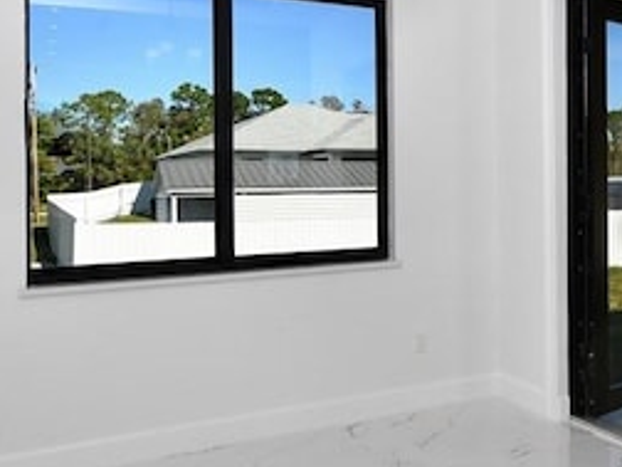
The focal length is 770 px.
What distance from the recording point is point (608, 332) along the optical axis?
3.68m

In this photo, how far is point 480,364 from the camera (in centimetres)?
413

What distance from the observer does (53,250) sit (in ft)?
11.6

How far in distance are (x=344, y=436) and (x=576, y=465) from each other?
108 centimetres

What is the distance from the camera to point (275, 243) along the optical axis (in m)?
3.85

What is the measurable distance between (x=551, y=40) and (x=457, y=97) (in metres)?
0.61

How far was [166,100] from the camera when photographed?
12.0 ft

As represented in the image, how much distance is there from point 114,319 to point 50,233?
46 centimetres

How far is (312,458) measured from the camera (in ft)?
11.1

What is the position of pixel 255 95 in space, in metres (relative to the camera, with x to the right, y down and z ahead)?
(-0.25, -0.67, 3.79)

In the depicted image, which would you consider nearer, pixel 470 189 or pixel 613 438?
pixel 613 438

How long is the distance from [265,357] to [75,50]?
1.59 meters

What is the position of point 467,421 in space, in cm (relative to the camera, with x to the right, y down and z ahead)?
(78, 91, 374)

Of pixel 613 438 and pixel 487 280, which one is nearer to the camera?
pixel 613 438

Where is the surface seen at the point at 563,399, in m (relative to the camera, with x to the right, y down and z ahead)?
(1.25, 0.82, 3.69)

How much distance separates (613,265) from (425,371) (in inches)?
43.8

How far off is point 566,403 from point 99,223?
2338 millimetres

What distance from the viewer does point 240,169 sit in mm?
3769

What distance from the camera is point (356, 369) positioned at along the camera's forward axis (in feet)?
12.7

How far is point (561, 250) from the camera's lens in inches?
144
